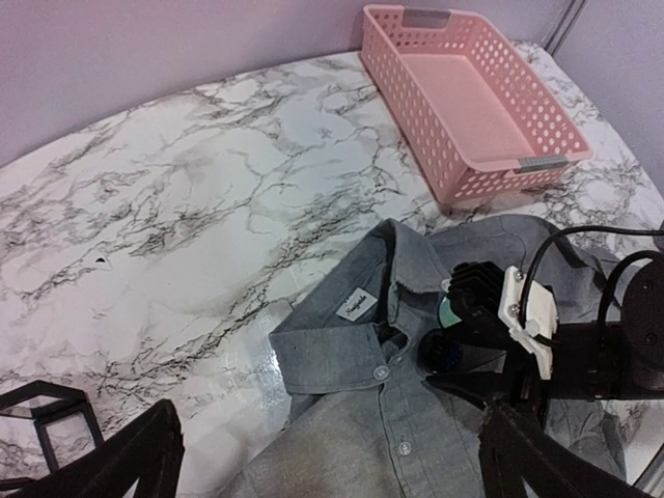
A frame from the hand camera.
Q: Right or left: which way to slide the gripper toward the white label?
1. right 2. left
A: 1.
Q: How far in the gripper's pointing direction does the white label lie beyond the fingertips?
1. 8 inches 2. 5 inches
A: 1.
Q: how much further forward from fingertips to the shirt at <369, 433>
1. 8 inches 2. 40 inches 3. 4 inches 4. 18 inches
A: 3.
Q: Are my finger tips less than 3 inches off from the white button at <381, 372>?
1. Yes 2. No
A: 2.
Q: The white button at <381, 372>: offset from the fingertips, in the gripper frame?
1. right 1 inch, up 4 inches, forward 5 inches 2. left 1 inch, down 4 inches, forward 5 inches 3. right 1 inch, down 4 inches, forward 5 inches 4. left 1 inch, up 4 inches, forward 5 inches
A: 3.
